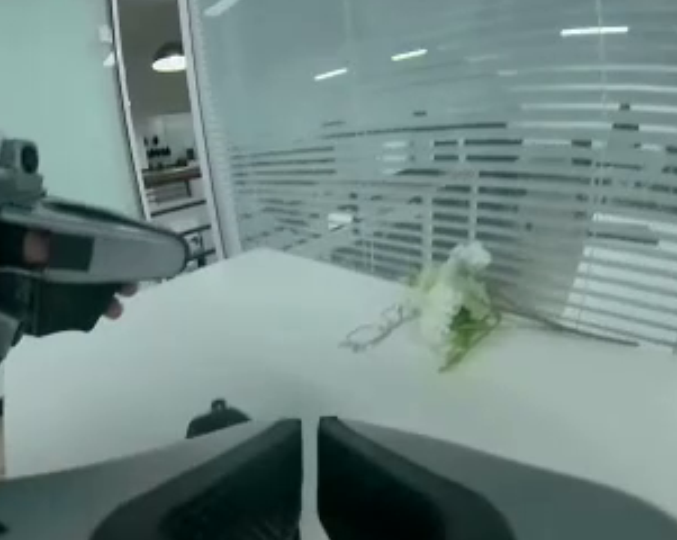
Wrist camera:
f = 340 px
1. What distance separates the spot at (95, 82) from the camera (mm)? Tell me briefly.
Around 1272 mm.
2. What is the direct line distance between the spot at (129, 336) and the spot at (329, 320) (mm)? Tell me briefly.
It's about 312 mm.
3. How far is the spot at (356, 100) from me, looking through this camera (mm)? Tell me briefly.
Roughly 565 mm.
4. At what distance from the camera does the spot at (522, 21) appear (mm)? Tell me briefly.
The depth is 352 mm.
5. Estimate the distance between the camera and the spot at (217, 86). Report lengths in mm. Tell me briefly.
817 mm, roughly.
